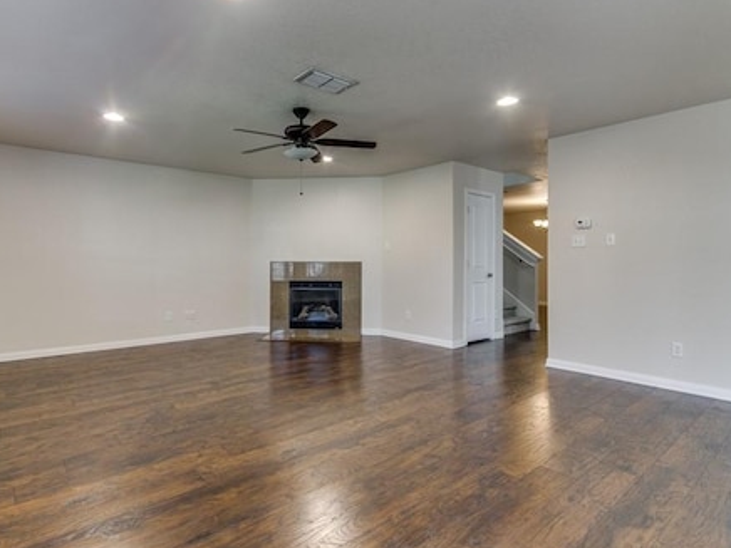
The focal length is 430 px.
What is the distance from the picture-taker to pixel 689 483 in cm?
243

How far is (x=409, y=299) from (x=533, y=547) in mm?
4526

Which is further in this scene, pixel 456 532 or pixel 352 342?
pixel 352 342

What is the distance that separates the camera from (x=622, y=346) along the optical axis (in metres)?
4.34

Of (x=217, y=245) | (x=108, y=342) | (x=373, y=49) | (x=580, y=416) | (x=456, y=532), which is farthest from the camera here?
(x=217, y=245)

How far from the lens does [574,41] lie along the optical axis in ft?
8.52

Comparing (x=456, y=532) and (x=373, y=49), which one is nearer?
(x=456, y=532)

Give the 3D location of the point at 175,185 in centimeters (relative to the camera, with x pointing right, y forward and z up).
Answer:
(-276, 588, 129)

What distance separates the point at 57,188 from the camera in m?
4.88

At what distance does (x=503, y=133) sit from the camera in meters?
4.48

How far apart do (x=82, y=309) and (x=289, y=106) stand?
12.5 ft

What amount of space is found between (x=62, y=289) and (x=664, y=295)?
21.1 feet

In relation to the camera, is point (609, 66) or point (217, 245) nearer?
point (609, 66)

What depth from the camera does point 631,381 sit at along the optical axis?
14.0 ft

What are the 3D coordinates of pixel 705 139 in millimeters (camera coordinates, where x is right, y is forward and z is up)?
(2867, 3826, 1157)

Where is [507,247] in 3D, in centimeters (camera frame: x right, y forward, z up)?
(246, 776, 50)

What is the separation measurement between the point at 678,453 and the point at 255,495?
8.22 feet

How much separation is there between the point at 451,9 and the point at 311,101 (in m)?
1.52

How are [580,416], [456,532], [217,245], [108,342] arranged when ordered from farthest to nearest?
[217,245] → [108,342] → [580,416] → [456,532]

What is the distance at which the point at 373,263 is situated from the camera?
264 inches

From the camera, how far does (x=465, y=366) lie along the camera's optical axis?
190 inches

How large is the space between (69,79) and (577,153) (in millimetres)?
4640

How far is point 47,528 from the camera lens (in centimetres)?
180
